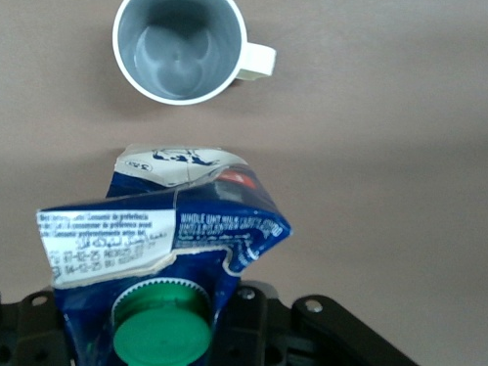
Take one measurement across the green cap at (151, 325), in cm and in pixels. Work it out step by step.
True size ≈ 2.7 cm
Opposite edges: (115, 325), (208, 325)
Apparent size = 208 - 115 = 93 px
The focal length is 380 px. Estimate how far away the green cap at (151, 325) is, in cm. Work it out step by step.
Distance from the camera = focal length × true size / apparent size = 380 × 2.7 / 93 = 11.0 cm
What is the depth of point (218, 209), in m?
0.11
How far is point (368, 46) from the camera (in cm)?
33.1
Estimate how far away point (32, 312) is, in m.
0.11
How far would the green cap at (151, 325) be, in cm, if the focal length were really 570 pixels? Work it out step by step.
Distance from the camera = focal length × true size / apparent size = 570 × 2.7 / 93 = 16.5 cm
